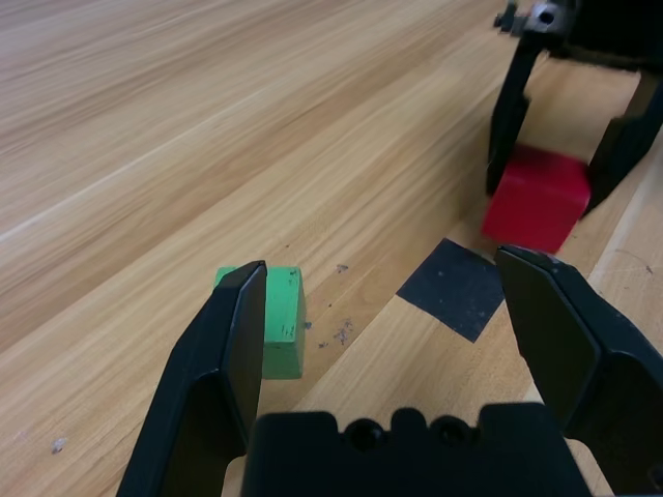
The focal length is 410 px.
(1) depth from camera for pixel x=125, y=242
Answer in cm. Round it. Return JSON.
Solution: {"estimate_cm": 26}
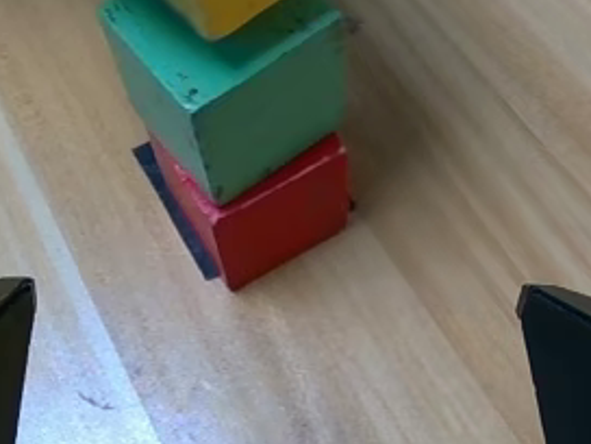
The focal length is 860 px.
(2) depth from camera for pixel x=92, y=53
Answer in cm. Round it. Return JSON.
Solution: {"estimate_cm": 29}
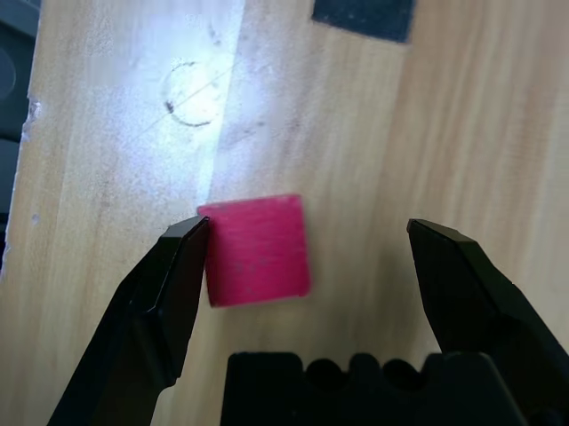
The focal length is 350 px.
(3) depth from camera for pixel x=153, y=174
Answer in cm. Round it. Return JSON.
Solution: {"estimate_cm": 16}
